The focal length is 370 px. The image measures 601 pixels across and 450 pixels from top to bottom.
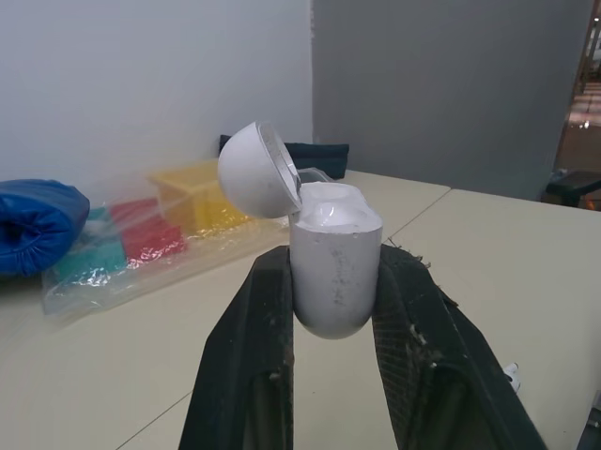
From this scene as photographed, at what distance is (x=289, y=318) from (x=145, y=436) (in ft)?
0.747

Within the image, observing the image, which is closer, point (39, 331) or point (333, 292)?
point (333, 292)

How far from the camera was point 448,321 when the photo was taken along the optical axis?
0.065 meters

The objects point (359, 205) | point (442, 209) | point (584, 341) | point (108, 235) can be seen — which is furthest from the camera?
point (442, 209)

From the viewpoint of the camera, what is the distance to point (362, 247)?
0.076 metres

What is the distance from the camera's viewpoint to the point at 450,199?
65.5 cm

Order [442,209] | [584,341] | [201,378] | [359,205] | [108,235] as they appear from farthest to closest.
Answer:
[442,209] > [108,235] > [584,341] > [359,205] > [201,378]

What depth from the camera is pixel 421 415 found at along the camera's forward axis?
6.3 cm

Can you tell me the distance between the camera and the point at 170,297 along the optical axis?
0.394 m

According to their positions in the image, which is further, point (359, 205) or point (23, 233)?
point (23, 233)

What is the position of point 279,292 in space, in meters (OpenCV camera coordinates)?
(-0.004, 0.013, 0.073)

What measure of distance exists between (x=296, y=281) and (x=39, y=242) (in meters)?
0.371

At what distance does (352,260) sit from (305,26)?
3.093 ft

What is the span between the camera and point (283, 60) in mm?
855

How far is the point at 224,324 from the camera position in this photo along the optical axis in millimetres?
68

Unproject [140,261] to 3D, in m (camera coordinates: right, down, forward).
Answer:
(-0.177, 0.038, 0.413)

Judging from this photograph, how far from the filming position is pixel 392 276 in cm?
7.6

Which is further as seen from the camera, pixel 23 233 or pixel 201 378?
pixel 23 233

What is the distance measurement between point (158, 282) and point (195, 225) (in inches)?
3.94

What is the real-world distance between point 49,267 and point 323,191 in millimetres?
378

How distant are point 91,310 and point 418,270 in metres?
0.374

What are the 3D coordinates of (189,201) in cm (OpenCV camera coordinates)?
(-14.5, -3.4, 48.9)

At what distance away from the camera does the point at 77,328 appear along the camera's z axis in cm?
34.4
